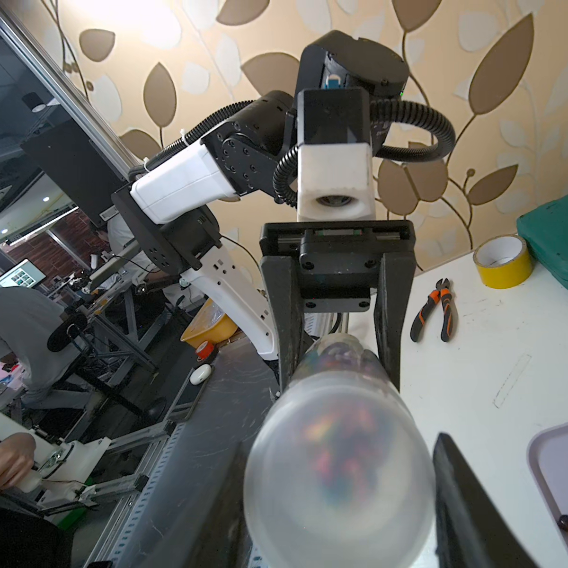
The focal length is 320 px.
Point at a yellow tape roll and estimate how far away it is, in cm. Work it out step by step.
Location: (502, 261)
Edge pixels: (495, 237), (511, 287)
Apparent size = sqrt((511 - 495)^2 + (287 - 237)^2) = 52 px
Physical size: about 10.0 cm
Depth = focal length * physical size / apparent size = 320 * 10.0 / 52 = 61.5 cm
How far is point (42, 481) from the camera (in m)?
0.86
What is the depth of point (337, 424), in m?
0.09
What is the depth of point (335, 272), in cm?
20.1
